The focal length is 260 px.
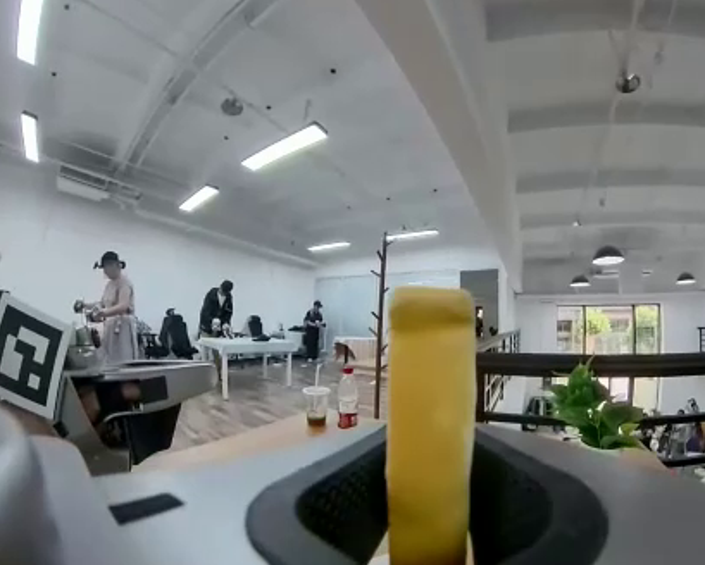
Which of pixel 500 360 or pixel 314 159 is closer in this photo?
pixel 500 360

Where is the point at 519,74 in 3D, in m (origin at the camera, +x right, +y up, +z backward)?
(1.608, 2.305, -2.005)

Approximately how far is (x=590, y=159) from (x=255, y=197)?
253.19 inches

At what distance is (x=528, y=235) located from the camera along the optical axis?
5235mm

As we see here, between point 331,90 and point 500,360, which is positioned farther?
point 331,90

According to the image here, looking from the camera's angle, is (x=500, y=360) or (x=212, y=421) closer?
(x=500, y=360)

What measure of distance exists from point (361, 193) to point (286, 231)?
102.74 inches

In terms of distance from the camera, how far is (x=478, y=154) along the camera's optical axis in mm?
1423

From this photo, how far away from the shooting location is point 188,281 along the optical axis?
222.29 inches

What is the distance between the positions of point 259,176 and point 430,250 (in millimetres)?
4012

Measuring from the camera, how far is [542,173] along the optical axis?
342.2 cm

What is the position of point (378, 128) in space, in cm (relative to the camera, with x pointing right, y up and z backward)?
(26.4, 211.9, -334.6)

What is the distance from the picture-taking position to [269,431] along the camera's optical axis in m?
0.813

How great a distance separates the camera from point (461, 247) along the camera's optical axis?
560.5 cm

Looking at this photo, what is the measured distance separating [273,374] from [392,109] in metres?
5.023

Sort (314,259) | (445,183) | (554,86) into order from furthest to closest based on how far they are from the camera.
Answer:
(314,259) → (445,183) → (554,86)

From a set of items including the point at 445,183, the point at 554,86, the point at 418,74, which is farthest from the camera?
the point at 445,183

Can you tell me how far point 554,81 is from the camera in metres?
1.902

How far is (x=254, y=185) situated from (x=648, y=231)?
344.36 inches

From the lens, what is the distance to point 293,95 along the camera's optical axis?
2932mm

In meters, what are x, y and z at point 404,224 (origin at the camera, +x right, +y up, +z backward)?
(1.274, 1.487, -6.514)

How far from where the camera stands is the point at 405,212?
19.159 feet

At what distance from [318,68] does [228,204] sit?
4216 millimetres
